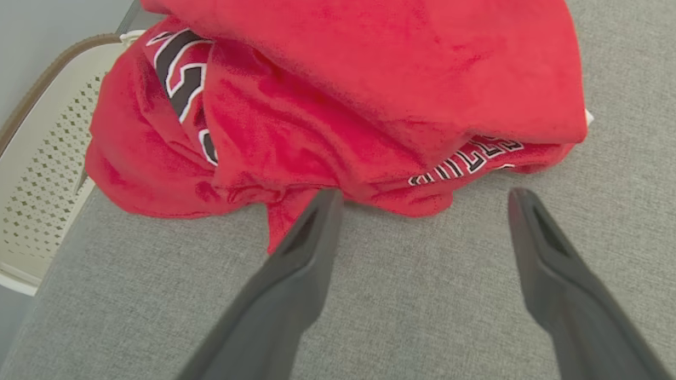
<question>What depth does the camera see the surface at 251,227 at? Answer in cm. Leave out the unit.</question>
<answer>24.6</answer>
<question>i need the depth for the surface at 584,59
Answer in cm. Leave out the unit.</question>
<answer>25.9</answer>
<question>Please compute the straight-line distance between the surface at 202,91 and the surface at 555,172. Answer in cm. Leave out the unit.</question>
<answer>19.8</answer>
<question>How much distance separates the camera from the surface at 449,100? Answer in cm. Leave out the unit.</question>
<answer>15.3</answer>
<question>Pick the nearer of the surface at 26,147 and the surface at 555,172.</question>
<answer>surface at 555,172</answer>
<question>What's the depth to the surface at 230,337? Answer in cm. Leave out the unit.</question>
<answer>7.1</answer>
